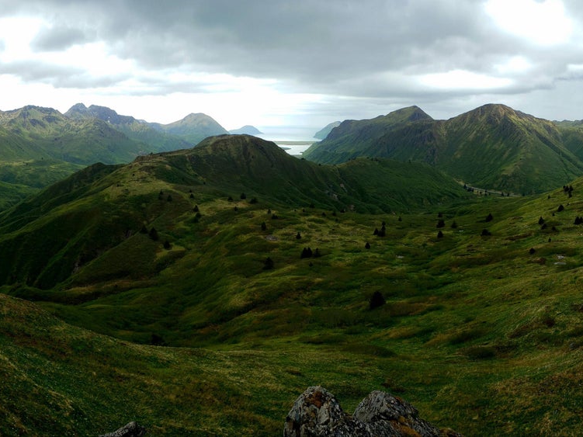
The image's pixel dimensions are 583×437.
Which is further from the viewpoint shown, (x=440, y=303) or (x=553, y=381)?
(x=440, y=303)

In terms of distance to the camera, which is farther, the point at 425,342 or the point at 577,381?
the point at 425,342

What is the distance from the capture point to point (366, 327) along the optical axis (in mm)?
75284

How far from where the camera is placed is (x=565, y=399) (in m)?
32.4

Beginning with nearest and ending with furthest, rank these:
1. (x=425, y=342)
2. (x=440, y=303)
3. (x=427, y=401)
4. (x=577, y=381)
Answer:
(x=577, y=381) → (x=427, y=401) → (x=425, y=342) → (x=440, y=303)

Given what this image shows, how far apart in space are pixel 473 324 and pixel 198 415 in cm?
4368

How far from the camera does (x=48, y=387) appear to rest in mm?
29544

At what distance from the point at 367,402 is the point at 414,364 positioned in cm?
2555

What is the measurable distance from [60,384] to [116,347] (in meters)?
14.0

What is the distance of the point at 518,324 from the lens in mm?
55122

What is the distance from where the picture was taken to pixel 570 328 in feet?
160

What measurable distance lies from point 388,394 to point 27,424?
23.3 meters

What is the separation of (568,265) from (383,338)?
40.4 meters

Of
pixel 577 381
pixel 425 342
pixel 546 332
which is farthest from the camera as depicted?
pixel 425 342

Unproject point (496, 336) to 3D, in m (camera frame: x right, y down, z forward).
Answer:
(26.33, 15.40, 55.35)

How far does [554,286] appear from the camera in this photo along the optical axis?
215ft

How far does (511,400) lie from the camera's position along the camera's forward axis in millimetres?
34941

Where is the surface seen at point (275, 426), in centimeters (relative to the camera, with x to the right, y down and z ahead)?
(-147, 1716, 3306)

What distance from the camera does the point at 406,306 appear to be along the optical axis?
7867cm

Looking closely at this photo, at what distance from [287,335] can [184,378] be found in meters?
37.4

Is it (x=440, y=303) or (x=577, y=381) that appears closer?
(x=577, y=381)

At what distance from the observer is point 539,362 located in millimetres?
42788

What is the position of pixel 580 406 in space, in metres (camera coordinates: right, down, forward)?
(20.44, 13.47, 31.07)
